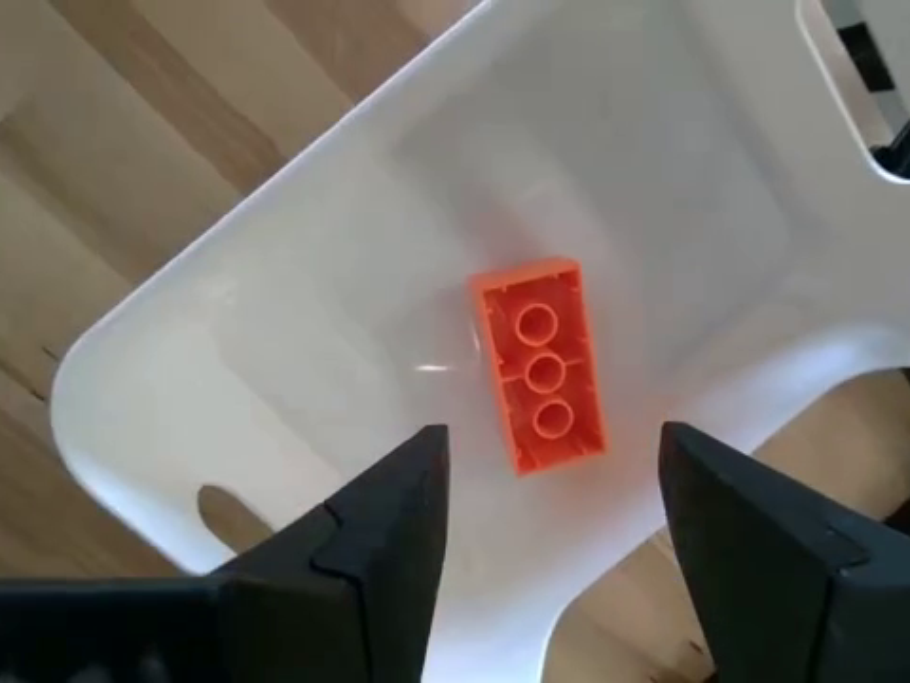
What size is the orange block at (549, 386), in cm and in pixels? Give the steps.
True size ≈ 6.6 cm
Edge pixels: (522, 266), (566, 461)
Size in pixels = √((566 − 522)² + (461 − 266)²) = 200 px
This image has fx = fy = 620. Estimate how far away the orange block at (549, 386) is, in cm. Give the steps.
Depth = focal length × true size / size in pixels = 620 × 6.6 / 200 = 20.5 cm
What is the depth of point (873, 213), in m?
0.176
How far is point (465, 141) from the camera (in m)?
0.193
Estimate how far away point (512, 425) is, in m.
0.198
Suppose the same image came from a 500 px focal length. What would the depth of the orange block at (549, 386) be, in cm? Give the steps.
Depth = focal length × true size / size in pixels = 500 × 6.6 / 200 = 16.5 cm
